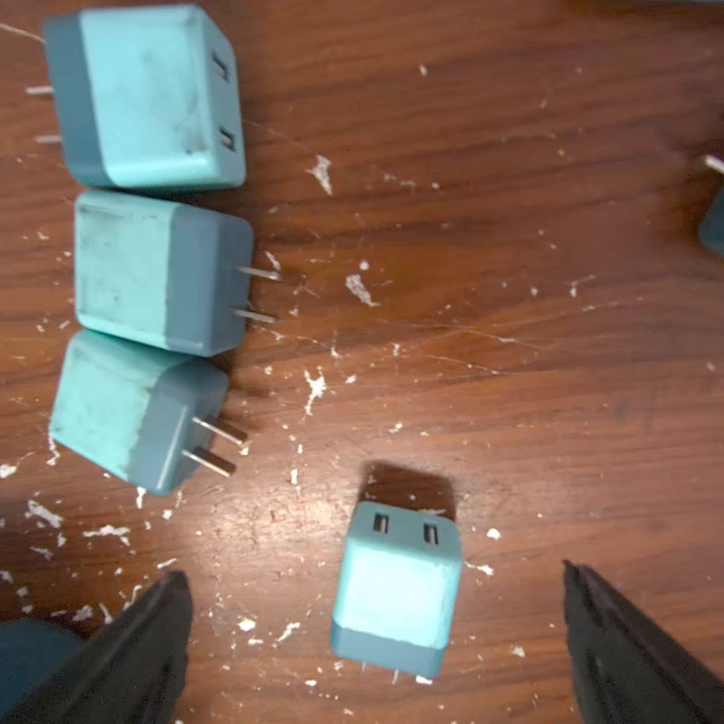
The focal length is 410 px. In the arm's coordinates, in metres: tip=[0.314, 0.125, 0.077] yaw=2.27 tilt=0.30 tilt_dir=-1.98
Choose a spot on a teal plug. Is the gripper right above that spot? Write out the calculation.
Teal plug: at (403, 546)
Going straight down, the gripper lands at: (382, 470)
Offset right in the picture ≈ 0.009 m
Offset up in the picture ≈ -0.014 m
Picture right, in the arm's axes = (cos(yaw), sin(yaw)) = (cos(2.27), sin(2.27)) = (-0.644, 0.765)
Picture up, in the arm's axes = (-sin(yaw), cos(yaw)) = (-0.765, -0.644)
Move = offset right × picture right + offset up × picture up = 0.009 × (-0.644, 0.765) + (-0.014) × (-0.765, -0.644) = (0.005, 0.016) m
Target = tip + move = (0.314, 0.125) + (0.005, 0.016) = (0.319, 0.141) m
Length of the move = √(0.005² + 0.016²) = 0.017 m
Lined up (within 0.02 m)? 0.017 < 0.02, so yes
